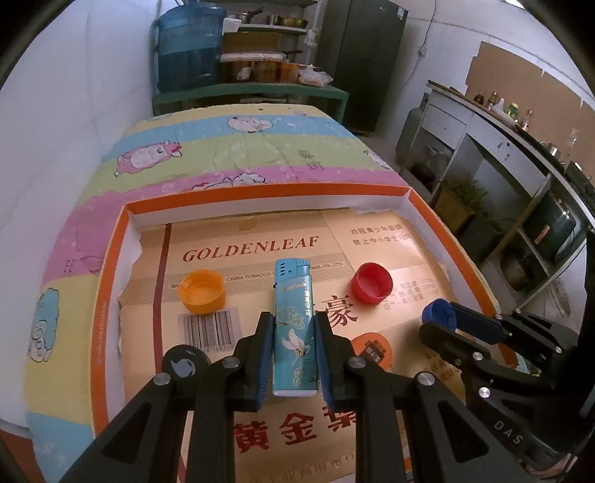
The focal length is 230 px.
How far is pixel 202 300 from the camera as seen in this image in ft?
0.443

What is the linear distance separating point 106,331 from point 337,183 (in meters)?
0.226

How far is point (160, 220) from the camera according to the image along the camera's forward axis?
0.179 metres

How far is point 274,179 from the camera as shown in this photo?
0.253 m

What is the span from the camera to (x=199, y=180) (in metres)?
0.239

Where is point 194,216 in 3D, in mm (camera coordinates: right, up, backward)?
(-90, 38, -189)

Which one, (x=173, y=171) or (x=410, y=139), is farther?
(x=410, y=139)

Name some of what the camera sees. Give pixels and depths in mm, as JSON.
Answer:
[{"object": "tray", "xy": [112, 267], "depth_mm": 126}, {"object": "blue lighter", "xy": [294, 319], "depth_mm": 121}]

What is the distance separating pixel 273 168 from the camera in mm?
271

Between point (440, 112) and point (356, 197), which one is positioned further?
point (440, 112)

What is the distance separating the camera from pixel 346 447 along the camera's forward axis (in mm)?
100

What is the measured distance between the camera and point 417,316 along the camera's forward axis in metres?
0.162

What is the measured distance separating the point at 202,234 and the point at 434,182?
1457mm

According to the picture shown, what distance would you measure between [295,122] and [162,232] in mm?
364

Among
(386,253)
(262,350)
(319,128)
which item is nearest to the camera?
(262,350)

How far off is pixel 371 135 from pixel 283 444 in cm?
243.7

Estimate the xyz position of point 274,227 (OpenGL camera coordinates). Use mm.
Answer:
(-18, 28, -200)

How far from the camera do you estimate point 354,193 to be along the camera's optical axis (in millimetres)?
221
